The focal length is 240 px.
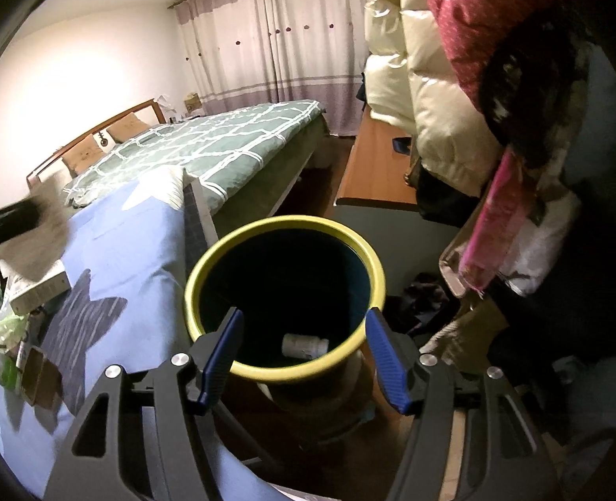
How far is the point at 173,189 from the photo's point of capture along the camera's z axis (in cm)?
37.4

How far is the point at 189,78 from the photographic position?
2507 millimetres

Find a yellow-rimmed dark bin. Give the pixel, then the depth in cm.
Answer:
[284,298], 41.1 cm

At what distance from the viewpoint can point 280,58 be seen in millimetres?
2167

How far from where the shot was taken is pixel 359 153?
32.17 inches

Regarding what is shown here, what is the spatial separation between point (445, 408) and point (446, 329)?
1.173 ft

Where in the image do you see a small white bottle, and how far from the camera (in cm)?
(305, 345), 37.5 cm

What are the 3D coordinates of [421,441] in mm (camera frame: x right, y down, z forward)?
(28, 47, 40)

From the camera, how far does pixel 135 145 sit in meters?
1.753

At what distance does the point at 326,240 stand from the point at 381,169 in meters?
0.490

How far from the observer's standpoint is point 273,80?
2379 millimetres

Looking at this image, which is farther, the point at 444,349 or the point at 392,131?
the point at 392,131

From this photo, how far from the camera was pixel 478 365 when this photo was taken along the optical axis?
29.5 centimetres

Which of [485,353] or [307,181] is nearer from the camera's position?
[485,353]

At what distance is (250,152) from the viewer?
0.968 m

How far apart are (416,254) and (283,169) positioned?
0.900 meters

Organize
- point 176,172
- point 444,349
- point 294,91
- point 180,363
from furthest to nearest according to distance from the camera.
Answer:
point 294,91 → point 176,172 → point 444,349 → point 180,363

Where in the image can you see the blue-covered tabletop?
(121, 266)

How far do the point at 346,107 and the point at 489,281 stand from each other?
9.040 feet

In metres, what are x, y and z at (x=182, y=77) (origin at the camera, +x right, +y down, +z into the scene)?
(-1.791, -2.516, 2.474)
